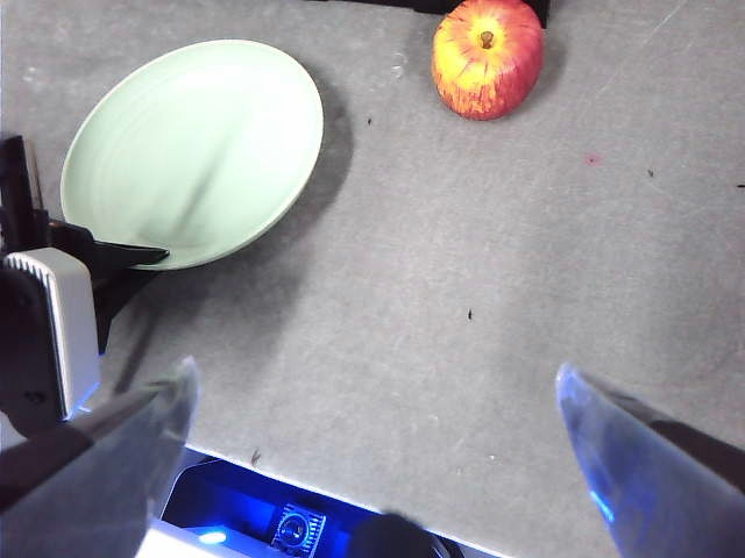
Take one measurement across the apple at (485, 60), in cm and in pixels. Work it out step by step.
Actual size ~ 6.7 cm
Edge pixels: (432, 60), (541, 60)
Apparent size = 541 - 432 = 109 px
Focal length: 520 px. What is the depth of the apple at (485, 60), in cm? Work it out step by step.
Depth = focal length * actual size / apparent size = 520 * 6.7 / 109 = 32.0 cm
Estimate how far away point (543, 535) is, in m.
0.289
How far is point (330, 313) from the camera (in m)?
0.351
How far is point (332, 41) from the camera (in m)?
0.420
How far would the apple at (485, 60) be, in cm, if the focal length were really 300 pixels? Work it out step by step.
Depth = focal length * actual size / apparent size = 300 * 6.7 / 109 = 18.4 cm
